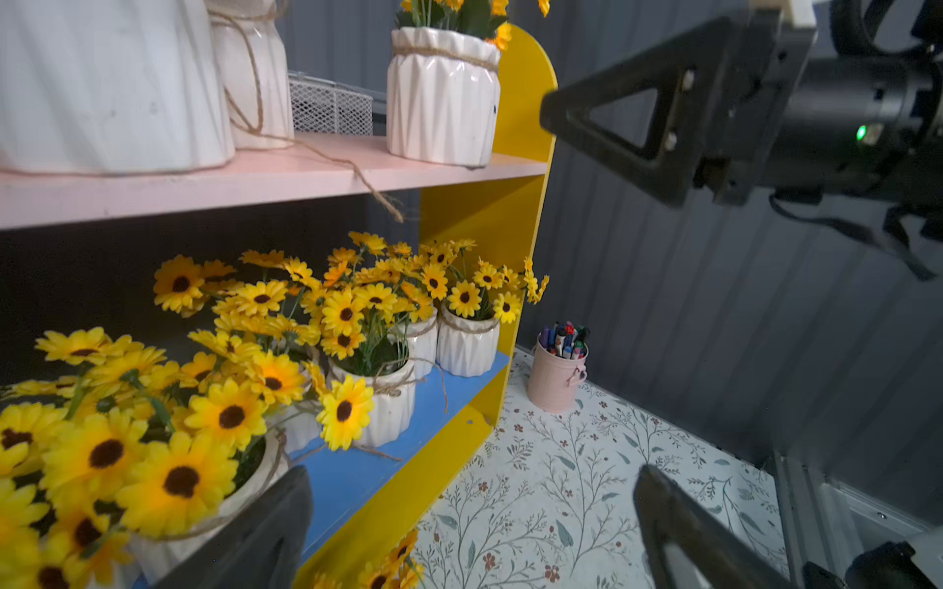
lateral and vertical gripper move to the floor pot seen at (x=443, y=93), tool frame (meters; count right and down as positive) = (-0.020, -0.102)
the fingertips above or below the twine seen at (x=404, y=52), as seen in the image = below
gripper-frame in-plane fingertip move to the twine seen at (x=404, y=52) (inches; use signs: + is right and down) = (-1.9, -5.0)
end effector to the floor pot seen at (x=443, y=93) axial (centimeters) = 20.7
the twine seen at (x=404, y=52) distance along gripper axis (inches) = 8.8
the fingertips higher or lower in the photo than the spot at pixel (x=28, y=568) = higher
